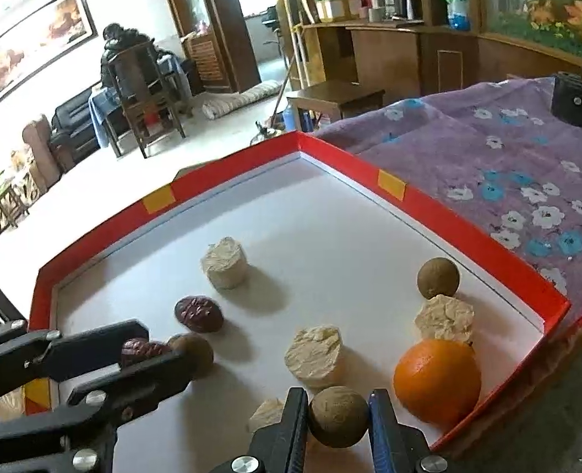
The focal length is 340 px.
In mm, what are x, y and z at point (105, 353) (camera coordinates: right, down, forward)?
(-86, 47, 132)

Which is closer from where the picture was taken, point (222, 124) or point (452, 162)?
point (452, 162)

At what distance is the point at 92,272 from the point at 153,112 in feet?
10.51

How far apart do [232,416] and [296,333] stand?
0.05 metres

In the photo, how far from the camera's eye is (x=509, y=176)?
0.24m

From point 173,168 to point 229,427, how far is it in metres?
2.43

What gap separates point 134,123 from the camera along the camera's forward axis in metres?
2.68

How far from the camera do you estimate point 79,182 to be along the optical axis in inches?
117.54

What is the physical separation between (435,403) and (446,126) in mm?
301

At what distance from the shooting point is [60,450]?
6.8 cm

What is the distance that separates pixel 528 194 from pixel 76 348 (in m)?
0.30

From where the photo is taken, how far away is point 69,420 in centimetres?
7.4

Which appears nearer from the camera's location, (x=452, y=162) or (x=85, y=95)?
(x=452, y=162)

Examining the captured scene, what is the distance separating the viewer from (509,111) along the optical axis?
0.34 m

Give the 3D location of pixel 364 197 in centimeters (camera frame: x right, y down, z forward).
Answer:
(5.1, -2.8, 23.8)

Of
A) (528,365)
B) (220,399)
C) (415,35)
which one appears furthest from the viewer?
(415,35)

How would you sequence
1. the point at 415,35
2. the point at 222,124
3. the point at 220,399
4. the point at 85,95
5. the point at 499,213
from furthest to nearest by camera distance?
the point at 85,95
the point at 222,124
the point at 415,35
the point at 499,213
the point at 220,399

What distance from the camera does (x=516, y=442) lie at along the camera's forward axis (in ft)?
0.31

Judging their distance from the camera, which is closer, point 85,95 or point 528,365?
point 528,365

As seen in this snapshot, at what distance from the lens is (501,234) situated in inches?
7.54

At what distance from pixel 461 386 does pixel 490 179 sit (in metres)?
0.20

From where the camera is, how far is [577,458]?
7.8cm

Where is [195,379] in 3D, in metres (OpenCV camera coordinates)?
(-0.047, 0.065, 0.146)
